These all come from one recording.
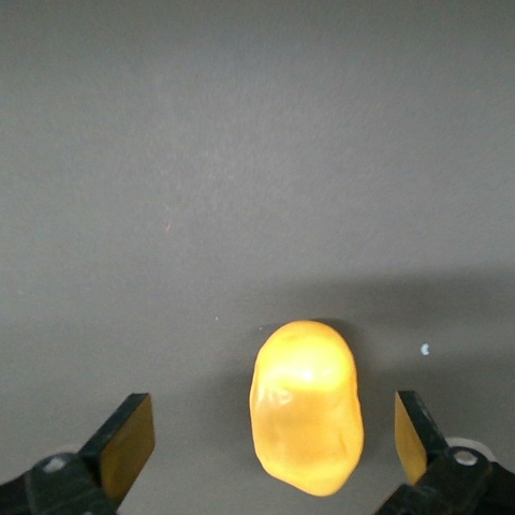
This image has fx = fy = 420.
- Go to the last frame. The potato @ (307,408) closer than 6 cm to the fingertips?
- yes
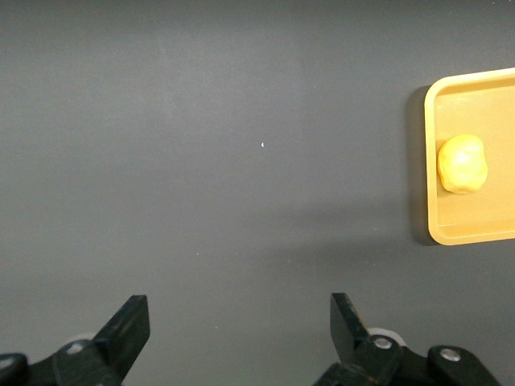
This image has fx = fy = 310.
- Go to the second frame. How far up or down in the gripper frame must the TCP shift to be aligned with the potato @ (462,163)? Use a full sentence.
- In the eye-in-hand camera, the up/down gap between the gripper's aim and the potato @ (462,163) is 8.6 cm up.
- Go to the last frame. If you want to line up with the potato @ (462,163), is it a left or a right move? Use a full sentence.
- To line up with the potato @ (462,163), the gripper must shift right.
